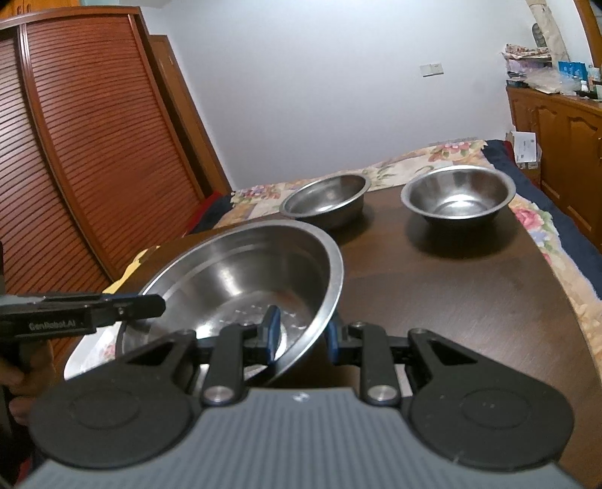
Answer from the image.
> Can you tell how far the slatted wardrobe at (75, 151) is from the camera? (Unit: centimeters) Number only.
74.8
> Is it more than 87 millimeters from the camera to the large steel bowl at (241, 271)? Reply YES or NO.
YES
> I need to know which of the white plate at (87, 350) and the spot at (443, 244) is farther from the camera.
white plate at (87, 350)
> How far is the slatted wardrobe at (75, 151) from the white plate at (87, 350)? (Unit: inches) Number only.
34.3
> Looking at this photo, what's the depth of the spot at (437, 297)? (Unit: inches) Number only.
8.1
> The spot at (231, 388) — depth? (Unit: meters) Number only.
0.060
